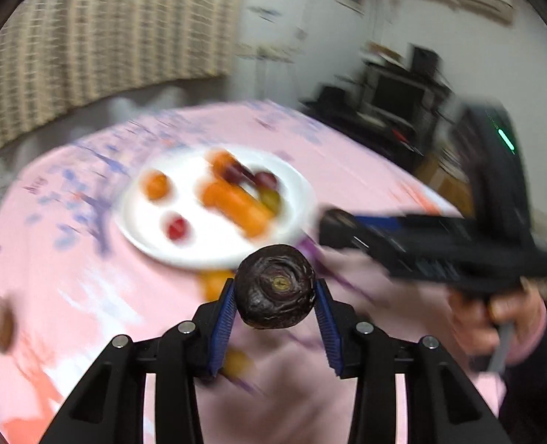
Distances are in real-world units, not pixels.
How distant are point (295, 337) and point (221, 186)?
0.638 feet

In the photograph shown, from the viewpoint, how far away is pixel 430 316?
0.193 metres

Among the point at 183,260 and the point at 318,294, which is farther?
the point at 183,260

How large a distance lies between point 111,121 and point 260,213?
1.038 m

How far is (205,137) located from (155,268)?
36.4 centimetres

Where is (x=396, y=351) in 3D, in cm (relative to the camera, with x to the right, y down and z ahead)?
(4.3, 4.5, 6.1)

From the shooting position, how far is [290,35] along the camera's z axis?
1.000 meters

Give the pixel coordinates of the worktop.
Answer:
(74,281)

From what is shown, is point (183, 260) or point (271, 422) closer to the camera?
point (271, 422)

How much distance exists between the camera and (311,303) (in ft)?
0.361

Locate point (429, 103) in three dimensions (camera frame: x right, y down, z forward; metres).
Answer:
(0.910, -0.705, 0.965)

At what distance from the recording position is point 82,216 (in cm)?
25.8

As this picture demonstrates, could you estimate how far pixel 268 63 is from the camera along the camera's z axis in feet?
3.495

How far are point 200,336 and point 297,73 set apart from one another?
1491 millimetres

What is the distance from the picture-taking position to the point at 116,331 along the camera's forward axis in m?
0.156

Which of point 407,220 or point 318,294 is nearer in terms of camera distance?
point 318,294

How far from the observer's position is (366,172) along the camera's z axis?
1.346 ft

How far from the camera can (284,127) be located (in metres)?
0.565
